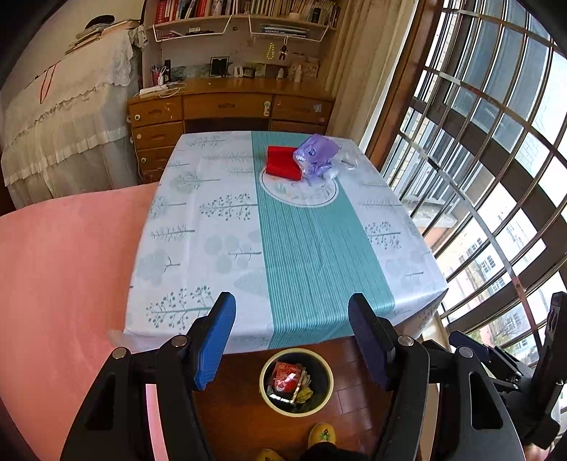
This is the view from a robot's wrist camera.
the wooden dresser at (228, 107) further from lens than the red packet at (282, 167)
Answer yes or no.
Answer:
Yes.
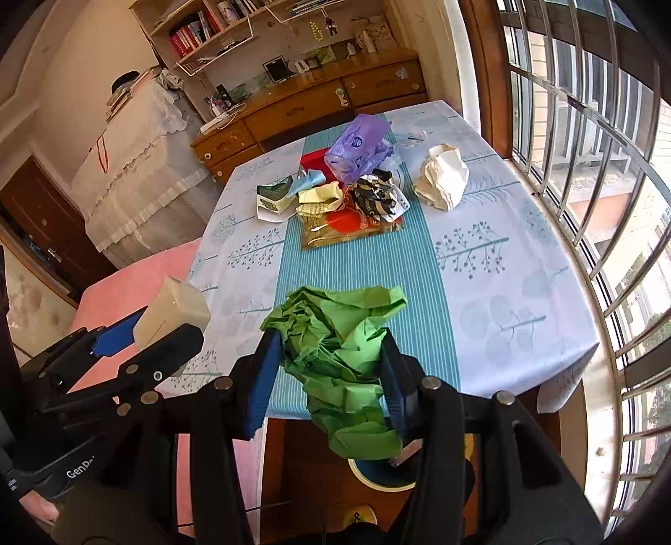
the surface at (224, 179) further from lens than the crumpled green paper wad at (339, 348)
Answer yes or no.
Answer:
Yes.
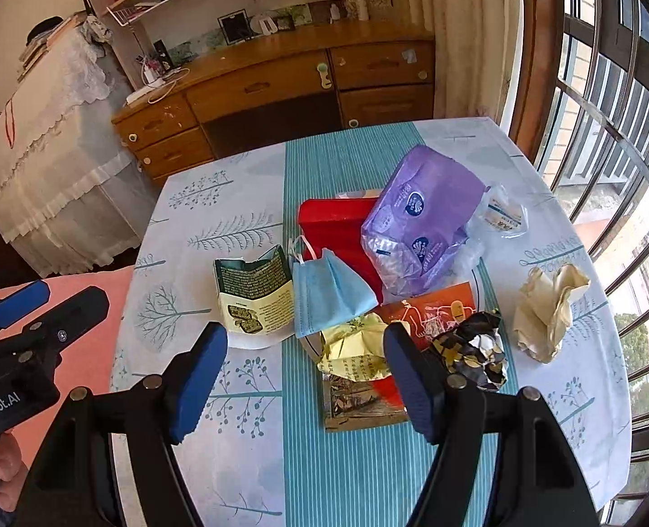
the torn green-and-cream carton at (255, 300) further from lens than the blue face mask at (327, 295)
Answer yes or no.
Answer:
Yes.
